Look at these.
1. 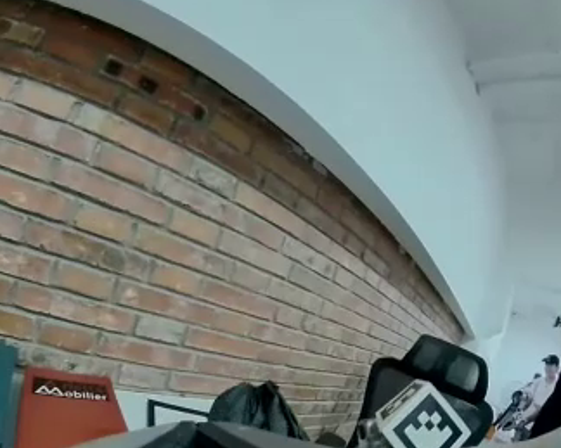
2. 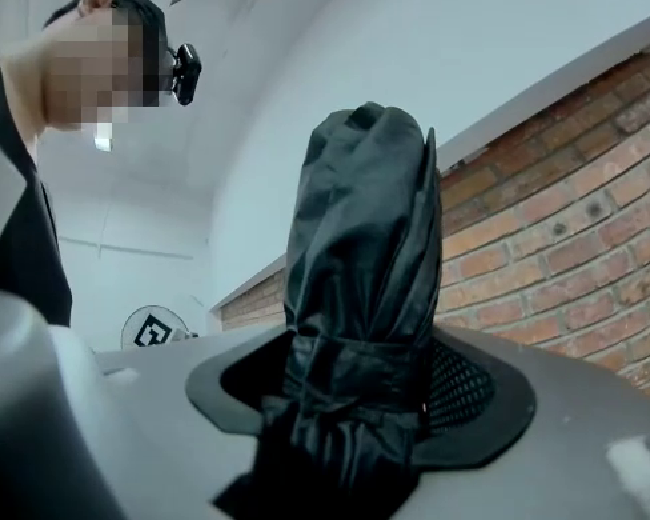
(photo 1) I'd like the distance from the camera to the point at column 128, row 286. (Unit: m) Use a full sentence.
The distance between the lens and the point at column 128, row 286 is 0.432 m.
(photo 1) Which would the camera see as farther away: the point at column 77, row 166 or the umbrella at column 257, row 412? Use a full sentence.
Between the umbrella at column 257, row 412 and the point at column 77, row 166, the one that lies farther from the camera is the point at column 77, row 166.
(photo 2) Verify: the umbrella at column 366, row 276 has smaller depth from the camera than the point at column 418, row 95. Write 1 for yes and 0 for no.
1
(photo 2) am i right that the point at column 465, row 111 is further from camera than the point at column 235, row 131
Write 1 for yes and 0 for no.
0
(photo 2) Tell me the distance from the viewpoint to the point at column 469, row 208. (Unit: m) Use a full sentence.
By my estimate, the point at column 469, row 208 is 0.379 m from the camera.
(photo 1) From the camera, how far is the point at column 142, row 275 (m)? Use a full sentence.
The camera sees the point at column 142, row 275 at a depth of 0.452 m.
